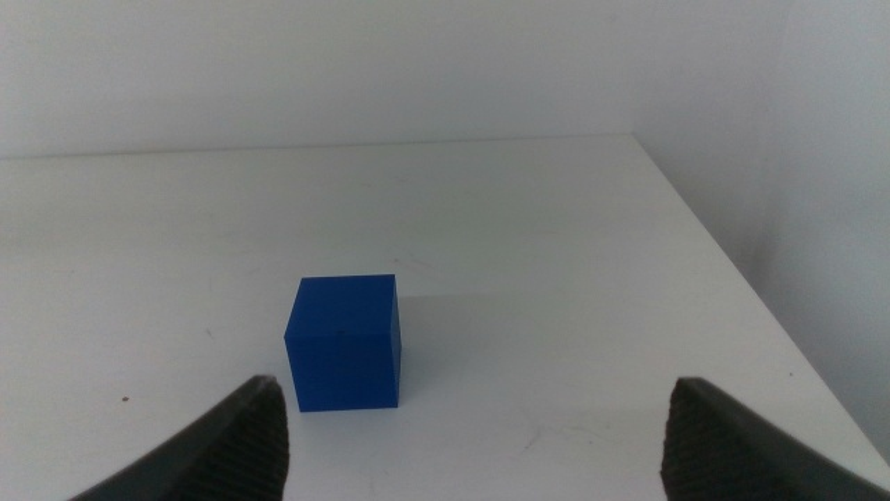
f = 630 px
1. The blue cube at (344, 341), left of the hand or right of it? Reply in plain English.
In this image, the blue cube at (344, 341) sits on the gripper's left.
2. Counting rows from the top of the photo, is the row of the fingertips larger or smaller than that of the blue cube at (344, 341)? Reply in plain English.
The row number is larger for the fingertips.
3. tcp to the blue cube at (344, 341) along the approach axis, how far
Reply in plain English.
The blue cube at (344, 341) lies ahead of the gripper tips, along the gripper axis, by 16.3 cm.
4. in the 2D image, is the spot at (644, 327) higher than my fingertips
Yes.
